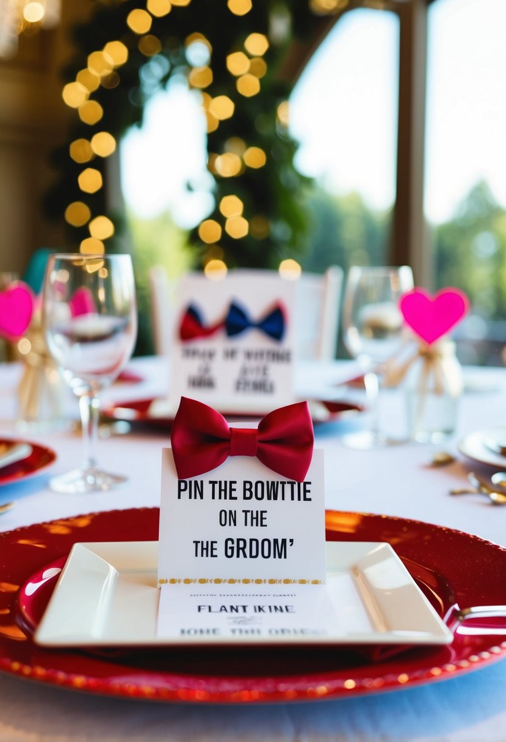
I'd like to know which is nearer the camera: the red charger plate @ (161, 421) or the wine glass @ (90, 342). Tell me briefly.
That's the wine glass.

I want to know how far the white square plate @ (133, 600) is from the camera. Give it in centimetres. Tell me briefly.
76.1 cm or so.

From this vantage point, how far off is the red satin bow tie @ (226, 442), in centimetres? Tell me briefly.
That's 79.3 cm.

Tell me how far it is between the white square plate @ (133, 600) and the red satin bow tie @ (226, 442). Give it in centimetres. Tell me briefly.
Around 11.7 cm, point to point.

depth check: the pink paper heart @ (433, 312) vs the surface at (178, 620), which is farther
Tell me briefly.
the pink paper heart @ (433, 312)

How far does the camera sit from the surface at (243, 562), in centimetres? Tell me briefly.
The depth is 79.4 cm.

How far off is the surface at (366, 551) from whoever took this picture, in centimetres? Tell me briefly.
It's 81.7 cm away.

